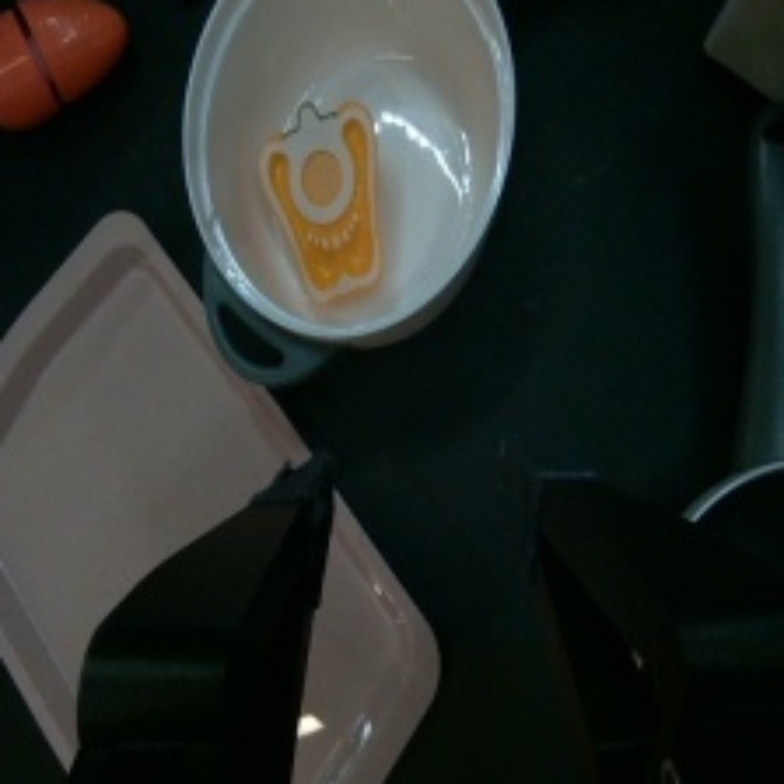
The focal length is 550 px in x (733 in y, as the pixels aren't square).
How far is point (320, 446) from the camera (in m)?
0.225
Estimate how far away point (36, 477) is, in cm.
24.3
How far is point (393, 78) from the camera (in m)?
0.223
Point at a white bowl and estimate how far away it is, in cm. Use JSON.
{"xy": [425, 43], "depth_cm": 20.9}
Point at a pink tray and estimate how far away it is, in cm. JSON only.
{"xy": [106, 432], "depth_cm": 24.0}
